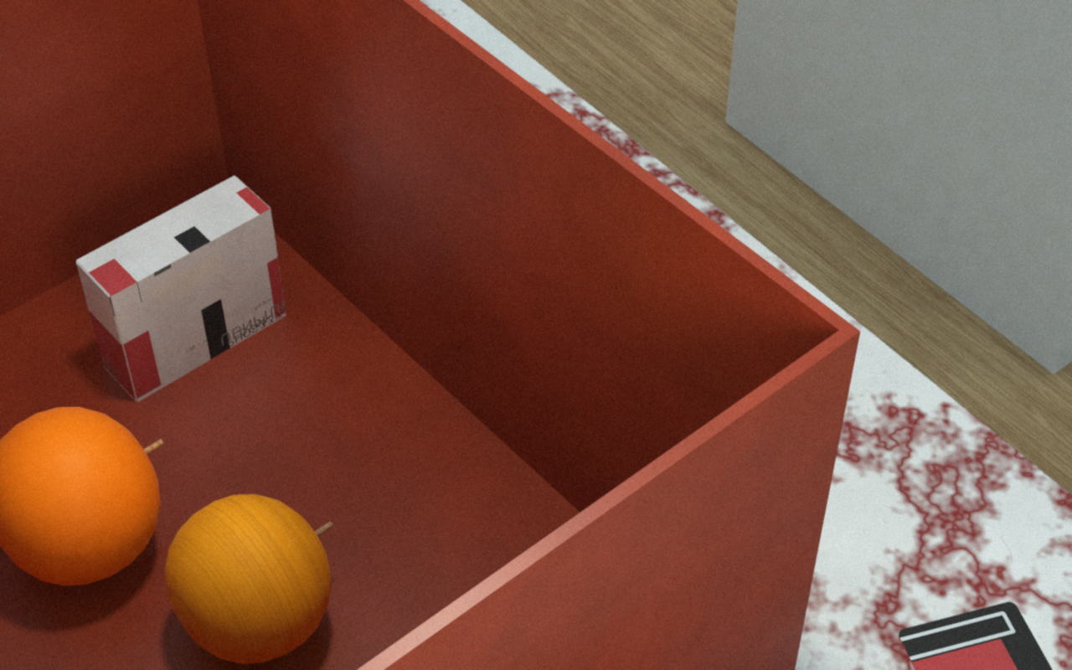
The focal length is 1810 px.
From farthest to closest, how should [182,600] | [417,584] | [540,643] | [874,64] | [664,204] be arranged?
[874,64] → [417,584] → [182,600] → [664,204] → [540,643]

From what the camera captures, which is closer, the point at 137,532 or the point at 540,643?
the point at 540,643

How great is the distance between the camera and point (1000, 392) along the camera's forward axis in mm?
2080

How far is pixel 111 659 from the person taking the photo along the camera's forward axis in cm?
74.6

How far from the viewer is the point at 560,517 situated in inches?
31.28

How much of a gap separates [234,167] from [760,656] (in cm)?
38.8

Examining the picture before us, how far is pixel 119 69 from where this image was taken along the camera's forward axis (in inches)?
32.97

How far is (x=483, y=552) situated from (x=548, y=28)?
182.8 centimetres

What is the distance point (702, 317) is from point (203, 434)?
289 mm

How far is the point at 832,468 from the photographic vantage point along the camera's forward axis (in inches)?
24.66

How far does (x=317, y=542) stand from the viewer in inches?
28.59

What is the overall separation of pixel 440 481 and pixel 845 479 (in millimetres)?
181

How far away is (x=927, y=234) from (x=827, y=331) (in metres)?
1.627

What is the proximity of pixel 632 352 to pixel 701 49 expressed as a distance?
6.122 ft

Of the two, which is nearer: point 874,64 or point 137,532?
point 137,532

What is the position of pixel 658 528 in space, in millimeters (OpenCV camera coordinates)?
(38, 60, 558)

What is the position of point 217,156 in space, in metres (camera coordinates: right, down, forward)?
(-0.161, -0.090, 0.914)

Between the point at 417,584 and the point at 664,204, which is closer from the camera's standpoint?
the point at 664,204

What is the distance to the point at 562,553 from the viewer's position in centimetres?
52.3

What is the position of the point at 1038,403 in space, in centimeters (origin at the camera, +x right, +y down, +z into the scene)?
(57.5, 7.8, 206.9)

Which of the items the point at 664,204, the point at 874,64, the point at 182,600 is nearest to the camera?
the point at 664,204

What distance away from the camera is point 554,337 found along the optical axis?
2.401 feet

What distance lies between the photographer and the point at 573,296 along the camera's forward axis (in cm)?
70.2
